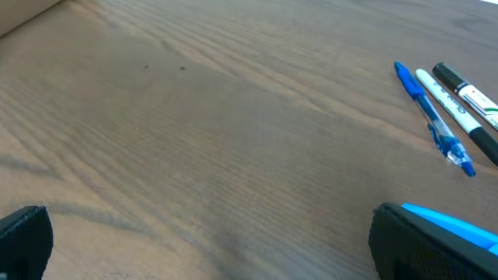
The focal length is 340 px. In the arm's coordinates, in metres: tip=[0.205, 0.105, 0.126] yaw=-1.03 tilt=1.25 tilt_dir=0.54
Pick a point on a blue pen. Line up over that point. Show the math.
Blue pen: pixel (447, 143)
Spot straight below the gripper: below the picture
Error right in the picture ≈ 0.204 m
Error up in the picture ≈ 0.144 m
Picture right, in the arm's axes = (cos(yaw), sin(yaw)) = (cos(-1.03), sin(-1.03)) = (0.515, -0.857)
Picture up, in the arm's axes = (-sin(yaw), cos(yaw)) = (0.857, 0.515)
Move = error right × picture right + error up × picture up = 0.204 × (0.515, -0.857) + 0.144 × (0.857, 0.515) = (0.228, -0.101) m
New position = tip + move = (0.205, 0.105) + (0.228, -0.101) = (0.433, 0.004) m
Distance to move = √(0.228² + (-0.101)²) = 0.249 m
Lined up to begin with (within 0.02 m)? 0.249 ≥ 0.02, so no
